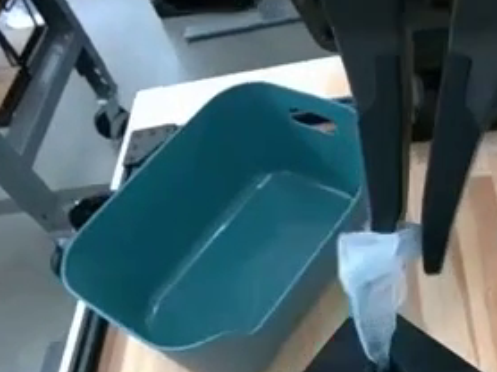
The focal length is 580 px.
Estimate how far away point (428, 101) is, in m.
0.586
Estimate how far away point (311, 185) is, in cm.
65.4
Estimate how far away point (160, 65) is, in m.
2.381
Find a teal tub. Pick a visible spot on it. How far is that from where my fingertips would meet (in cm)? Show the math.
Where the fingertips would meet: pixel (377, 341), depth ~ 11.0 cm
Teal tub: pixel (199, 262), depth ~ 62.6 cm
Forward = object depth - fingertip depth = 62.6 - 11.0 = 51.6 cm
Right of the fingertips ~ -14.4 cm
Down from the fingertips ~ 0.5 cm
Total distance = sqrt(forward**2 + right**2 + down**2) = sqrt(51.6**2 + (-14.4)**2 + 0.5**2) = 53.6 cm
